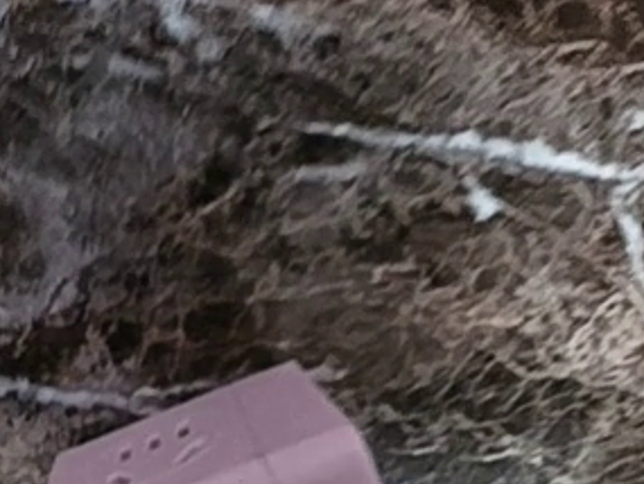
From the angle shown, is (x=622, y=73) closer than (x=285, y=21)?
No

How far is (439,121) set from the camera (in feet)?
0.594

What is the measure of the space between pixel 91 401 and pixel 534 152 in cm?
12.1

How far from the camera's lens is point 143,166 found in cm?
16.7

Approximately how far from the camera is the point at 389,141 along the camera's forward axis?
179mm

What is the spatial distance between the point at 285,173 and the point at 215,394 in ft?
0.169

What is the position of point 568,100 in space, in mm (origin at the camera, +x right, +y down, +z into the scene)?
(63, -36, 189)

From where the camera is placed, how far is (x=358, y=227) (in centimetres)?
17.8

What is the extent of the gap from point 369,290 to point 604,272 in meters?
0.064

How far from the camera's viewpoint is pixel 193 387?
17.2 centimetres

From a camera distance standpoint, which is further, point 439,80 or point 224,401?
point 439,80

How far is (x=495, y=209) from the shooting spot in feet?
0.609

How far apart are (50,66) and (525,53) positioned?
11.3 cm

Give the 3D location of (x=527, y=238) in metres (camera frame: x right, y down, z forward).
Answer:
(0.051, -0.001, 0.188)

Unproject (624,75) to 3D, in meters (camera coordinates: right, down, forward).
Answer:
(0.080, -0.044, 0.192)

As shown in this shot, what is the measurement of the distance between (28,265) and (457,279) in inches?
3.92

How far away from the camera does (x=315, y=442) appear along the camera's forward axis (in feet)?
0.393

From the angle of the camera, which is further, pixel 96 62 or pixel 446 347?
pixel 446 347

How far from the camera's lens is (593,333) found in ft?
0.637

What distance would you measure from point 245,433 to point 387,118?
0.269ft

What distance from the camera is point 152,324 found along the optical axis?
0.555 feet
